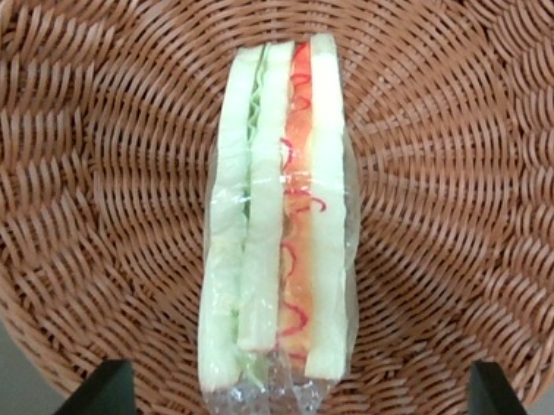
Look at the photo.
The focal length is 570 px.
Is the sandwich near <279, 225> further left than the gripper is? Yes
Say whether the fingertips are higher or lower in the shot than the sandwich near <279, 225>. Lower
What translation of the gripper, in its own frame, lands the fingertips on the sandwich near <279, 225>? Left by 1.2 cm, then up by 3.3 cm, then forward by 4.3 cm
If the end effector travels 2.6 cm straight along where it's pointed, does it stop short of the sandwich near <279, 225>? Yes
